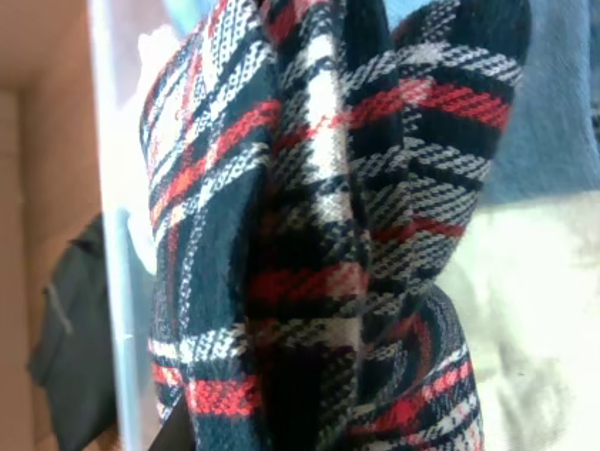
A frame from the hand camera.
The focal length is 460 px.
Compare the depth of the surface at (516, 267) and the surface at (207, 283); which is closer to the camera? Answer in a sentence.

The surface at (207, 283) is closer.

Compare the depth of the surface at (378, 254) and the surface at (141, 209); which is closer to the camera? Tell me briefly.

The surface at (378, 254).

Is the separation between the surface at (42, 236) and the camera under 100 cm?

yep

